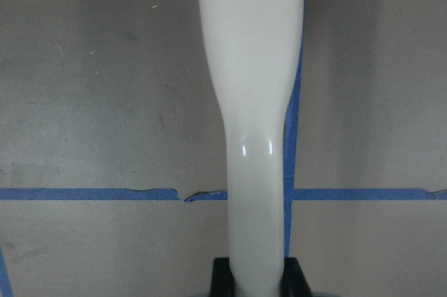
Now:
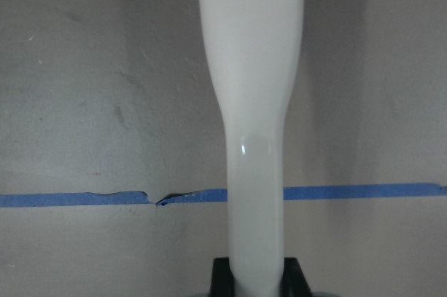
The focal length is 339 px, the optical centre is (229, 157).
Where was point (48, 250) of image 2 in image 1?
[81, 241]
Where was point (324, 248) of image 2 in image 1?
[328, 245]
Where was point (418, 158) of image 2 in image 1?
[410, 167]
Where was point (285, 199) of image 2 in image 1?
[294, 199]
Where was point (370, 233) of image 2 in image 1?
[368, 231]
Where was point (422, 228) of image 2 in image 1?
[413, 228]
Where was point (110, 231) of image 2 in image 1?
[140, 225]
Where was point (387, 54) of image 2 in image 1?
[387, 79]
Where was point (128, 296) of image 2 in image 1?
[150, 287]
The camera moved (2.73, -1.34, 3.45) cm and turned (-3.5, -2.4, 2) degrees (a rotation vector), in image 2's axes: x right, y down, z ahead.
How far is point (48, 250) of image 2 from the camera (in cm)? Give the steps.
In image 1: (81, 241)
Lens distortion: small
With the camera's turn undone = (81, 241) rotated by (3.5, 2.4, -2) degrees = (102, 223)
Disparity in x = 102 − 48 = 54 px
Pixels from centre = 102 − 229 = -127 px
Depth = (focal length × move right − pixels from centre × move ahead) / disparity = (339 × 2.73 − (-127) × 3.45) / 54 = (925.47 − (-438.15)) / 54 = 1363.62 / 54 = 25.3 cm
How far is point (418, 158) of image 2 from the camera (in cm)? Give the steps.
In image 1: (410, 167)
Lens distortion: small
With the camera's turn undone = (410, 167) rotated by (3.5, 2.4, -2) degrees = (429, 140)
Disparity in y = 140 − 158 = -18 px
Pixels from centre = 140 − 157 = -17 px
Depth = (focal length × move down − pixels from centre × move ahead) / disparity = (339 × (-1.34) − (-17) × 3.45) / (-18) = (-454.26 − (-58.65)) / (-18) = -395.61 / (-18) = 22.0 cm
